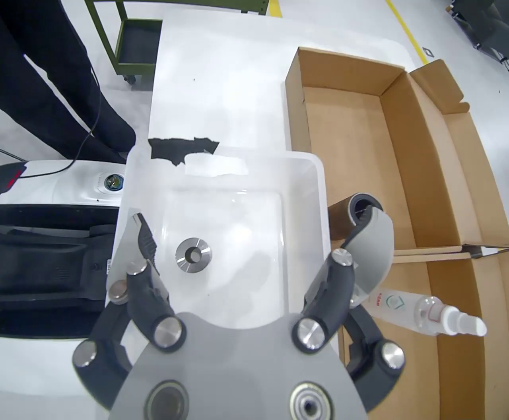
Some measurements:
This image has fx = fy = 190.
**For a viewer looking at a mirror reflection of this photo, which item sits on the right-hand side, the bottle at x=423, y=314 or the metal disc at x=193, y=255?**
the metal disc

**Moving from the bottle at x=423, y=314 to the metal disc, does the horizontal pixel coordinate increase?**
no

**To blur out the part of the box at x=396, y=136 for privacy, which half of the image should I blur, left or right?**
right

